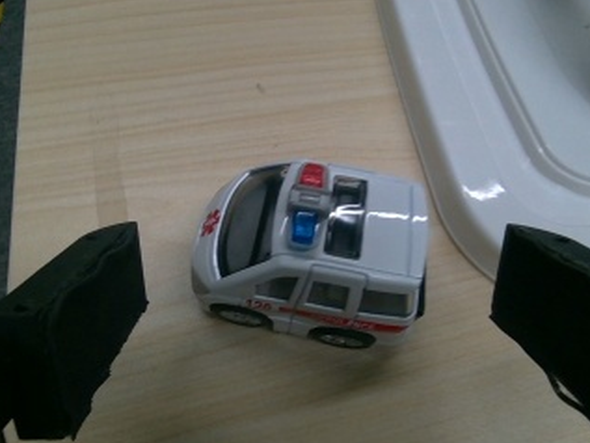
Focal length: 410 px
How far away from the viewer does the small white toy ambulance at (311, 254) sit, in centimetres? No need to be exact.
It's 9 centimetres away.
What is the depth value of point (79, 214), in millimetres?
Roughly 130 millimetres.
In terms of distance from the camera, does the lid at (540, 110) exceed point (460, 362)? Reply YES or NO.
YES
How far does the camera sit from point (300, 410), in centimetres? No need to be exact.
That's 11 centimetres.
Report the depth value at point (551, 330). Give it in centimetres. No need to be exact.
Looks like 8 centimetres.
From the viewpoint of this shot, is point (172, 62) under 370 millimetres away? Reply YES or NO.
YES
